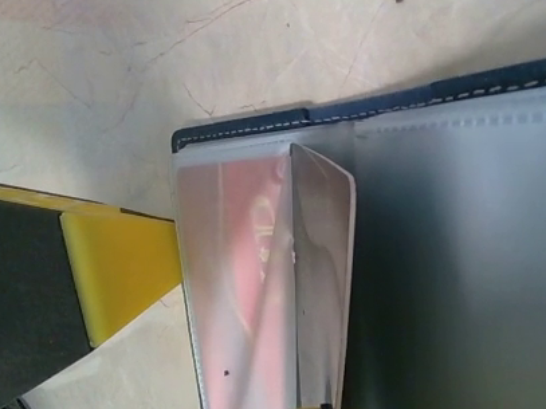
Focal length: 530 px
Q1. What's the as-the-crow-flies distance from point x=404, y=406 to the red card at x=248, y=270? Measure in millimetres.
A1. From point x=404, y=406 to the red card at x=248, y=270 it is 52 millimetres.

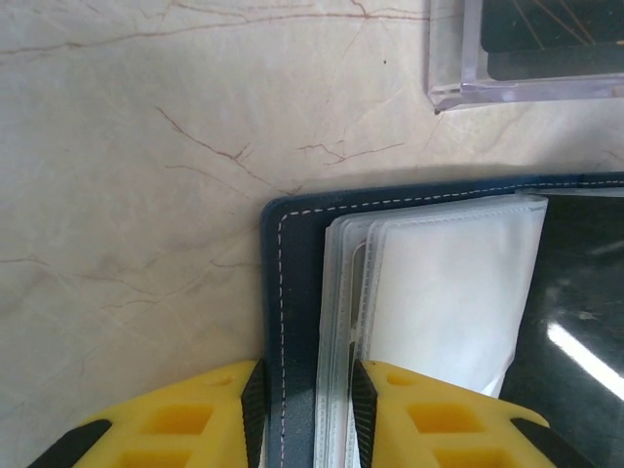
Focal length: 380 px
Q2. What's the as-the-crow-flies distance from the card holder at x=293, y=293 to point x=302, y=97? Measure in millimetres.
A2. From the card holder at x=293, y=293 to point x=302, y=97 it is 41 millimetres.

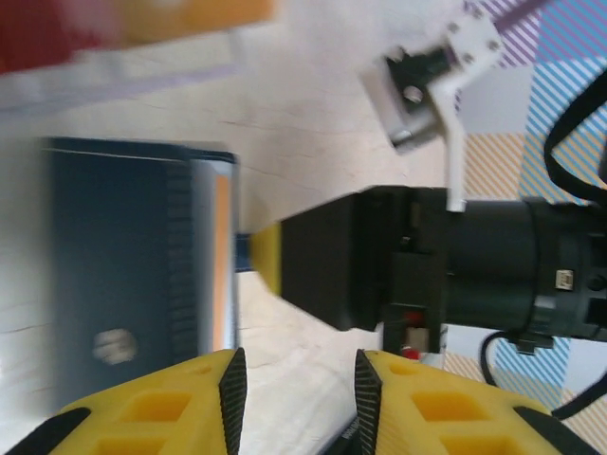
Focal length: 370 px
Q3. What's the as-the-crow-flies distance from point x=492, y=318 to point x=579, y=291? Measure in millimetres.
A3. From point x=492, y=318 to point x=579, y=291 it is 31 millimetres.

